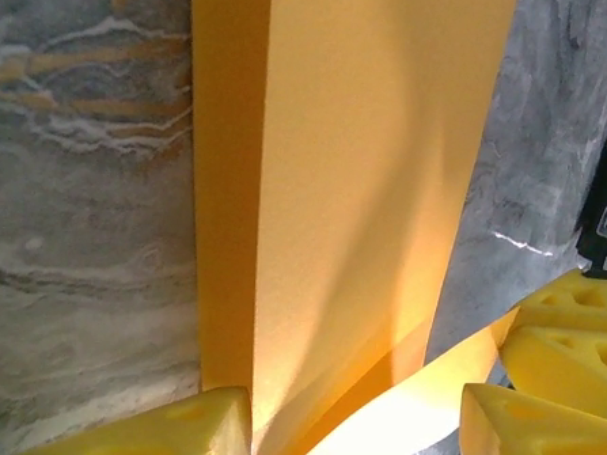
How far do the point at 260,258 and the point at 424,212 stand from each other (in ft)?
0.202

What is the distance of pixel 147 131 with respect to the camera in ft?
0.222

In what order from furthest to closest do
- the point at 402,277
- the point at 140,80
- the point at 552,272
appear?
the point at 552,272
the point at 402,277
the point at 140,80

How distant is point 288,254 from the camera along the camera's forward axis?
0.274ft

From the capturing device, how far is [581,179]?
36.7 cm

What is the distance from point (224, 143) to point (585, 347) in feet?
0.430

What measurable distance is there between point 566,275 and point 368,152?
4.92 inches

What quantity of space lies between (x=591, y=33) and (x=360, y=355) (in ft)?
0.660

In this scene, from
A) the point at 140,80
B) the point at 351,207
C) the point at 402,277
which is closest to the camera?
the point at 140,80

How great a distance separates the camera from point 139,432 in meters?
0.076

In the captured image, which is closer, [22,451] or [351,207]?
[22,451]

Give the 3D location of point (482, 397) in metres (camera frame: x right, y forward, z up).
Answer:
(0.028, 0.081, -0.026)

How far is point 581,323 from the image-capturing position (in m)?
0.165

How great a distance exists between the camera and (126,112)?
65 mm

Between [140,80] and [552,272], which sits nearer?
[140,80]

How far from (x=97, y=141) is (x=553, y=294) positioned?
0.512 ft

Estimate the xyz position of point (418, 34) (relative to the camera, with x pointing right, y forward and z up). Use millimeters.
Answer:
(20, 91, 34)

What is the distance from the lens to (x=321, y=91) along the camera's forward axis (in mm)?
75

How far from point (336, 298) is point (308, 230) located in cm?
2.2

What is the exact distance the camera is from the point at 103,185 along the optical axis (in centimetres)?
6.6

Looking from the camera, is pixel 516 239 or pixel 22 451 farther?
pixel 516 239

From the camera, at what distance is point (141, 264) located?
2.98 inches

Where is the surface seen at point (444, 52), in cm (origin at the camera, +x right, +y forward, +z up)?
(2.8, 10.3, 3.5)
